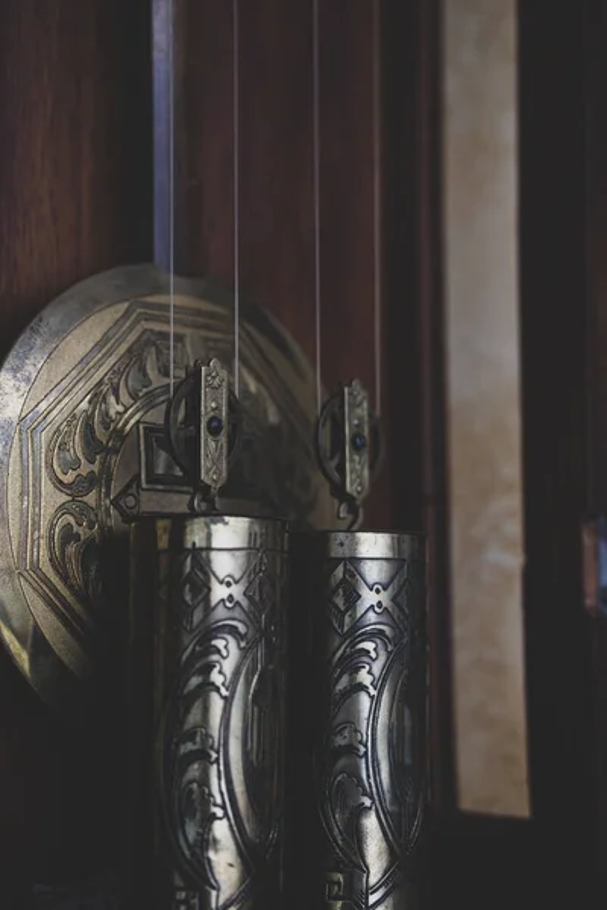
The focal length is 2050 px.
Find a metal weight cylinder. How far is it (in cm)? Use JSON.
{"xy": [205, 713], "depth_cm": 83.8}
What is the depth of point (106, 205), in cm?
98.3
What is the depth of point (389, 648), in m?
0.91
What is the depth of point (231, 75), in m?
1.06
